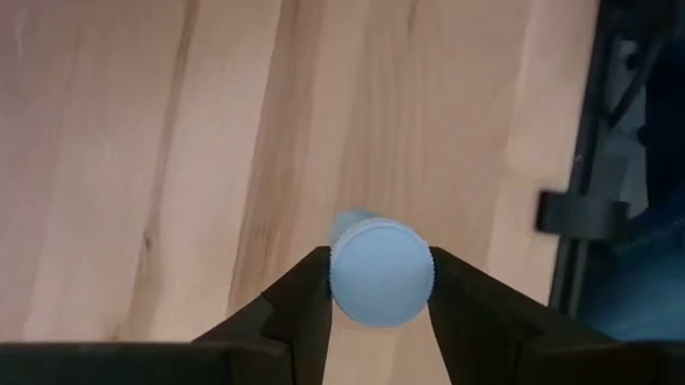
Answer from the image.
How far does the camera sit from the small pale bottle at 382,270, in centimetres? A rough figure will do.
10 cm
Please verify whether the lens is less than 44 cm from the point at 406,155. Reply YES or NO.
YES
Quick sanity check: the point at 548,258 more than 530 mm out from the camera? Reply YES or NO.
NO
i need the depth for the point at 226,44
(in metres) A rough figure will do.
0.20 m
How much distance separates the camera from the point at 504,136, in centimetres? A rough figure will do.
22 cm
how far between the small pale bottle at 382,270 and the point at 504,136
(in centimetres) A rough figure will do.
16 cm
